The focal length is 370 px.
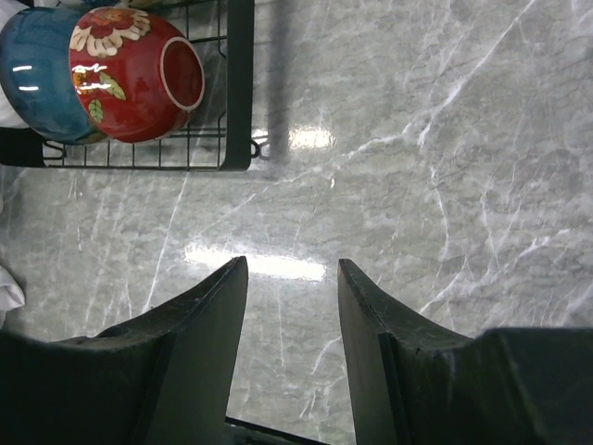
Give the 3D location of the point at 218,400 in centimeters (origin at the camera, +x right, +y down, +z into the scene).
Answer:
(-2.4, 5.1, 10.3)

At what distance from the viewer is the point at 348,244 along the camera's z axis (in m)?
0.353

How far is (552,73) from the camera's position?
282 mm

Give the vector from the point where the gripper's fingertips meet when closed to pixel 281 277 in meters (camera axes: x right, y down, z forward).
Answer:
(-0.018, 0.041, 0.233)

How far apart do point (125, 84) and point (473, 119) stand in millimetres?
282

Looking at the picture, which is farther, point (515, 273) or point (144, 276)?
point (144, 276)

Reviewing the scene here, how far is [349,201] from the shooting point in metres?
0.347

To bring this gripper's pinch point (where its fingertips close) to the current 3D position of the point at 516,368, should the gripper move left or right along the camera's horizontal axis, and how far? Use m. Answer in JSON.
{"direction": "right", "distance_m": 0.024}

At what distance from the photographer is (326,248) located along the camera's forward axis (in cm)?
36.1

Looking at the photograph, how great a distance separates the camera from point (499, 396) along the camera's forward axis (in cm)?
3.3

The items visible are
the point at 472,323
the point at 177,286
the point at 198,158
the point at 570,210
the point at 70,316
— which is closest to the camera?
the point at 570,210

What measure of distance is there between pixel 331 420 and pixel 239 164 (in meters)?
0.282

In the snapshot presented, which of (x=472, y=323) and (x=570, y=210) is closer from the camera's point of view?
(x=570, y=210)

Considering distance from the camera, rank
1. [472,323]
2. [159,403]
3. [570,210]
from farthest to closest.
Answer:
[472,323] > [570,210] > [159,403]

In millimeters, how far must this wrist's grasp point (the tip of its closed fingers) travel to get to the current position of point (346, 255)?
212

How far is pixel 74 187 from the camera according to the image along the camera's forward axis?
1.519ft

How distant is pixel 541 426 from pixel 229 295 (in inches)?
3.89

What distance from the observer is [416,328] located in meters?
0.078

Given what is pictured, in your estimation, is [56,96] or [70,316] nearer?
[56,96]

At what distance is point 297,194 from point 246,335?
169 mm

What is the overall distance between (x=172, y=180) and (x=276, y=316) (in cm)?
19.1

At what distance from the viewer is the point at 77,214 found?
46.7 centimetres

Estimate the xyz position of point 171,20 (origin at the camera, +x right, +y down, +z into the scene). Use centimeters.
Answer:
(-13.9, -21.1, 38.2)

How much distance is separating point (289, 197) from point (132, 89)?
6.58 inches

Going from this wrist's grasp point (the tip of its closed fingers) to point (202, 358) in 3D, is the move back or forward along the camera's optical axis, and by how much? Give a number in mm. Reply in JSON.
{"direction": "back", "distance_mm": 61}

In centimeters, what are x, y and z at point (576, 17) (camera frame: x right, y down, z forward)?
(20.6, -15.3, 27.3)

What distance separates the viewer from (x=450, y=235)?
0.322m
